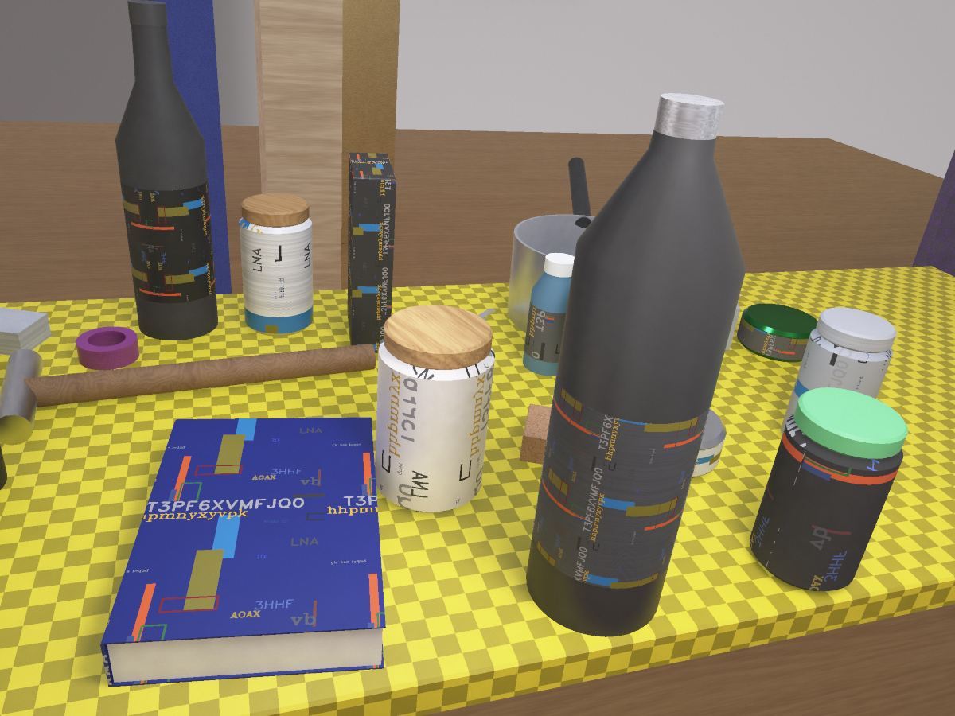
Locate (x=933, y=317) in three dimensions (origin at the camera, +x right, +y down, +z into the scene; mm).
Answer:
(579, -51, 995)

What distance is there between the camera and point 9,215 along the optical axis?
3109 mm

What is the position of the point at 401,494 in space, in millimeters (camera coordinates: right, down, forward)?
(-54, 97, 560)

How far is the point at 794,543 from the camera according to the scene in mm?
517

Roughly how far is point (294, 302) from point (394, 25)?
2336 mm

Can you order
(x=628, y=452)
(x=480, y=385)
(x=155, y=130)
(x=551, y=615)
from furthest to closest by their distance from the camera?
(x=155, y=130)
(x=480, y=385)
(x=551, y=615)
(x=628, y=452)

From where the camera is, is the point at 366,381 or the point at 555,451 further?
the point at 366,381

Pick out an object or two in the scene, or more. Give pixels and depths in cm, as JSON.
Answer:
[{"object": "can", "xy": [776, 331], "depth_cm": 83.1}]

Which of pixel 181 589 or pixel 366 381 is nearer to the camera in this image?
pixel 181 589

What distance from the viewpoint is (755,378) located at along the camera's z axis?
0.80 meters

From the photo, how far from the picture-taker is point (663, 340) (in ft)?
1.27

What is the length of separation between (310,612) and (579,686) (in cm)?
103.2

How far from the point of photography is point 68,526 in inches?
20.71

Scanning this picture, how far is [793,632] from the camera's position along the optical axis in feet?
1.73

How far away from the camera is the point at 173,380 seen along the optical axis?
2.199 feet

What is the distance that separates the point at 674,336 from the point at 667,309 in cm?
1.5

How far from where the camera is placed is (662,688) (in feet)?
4.43

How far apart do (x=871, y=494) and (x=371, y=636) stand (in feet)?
1.04
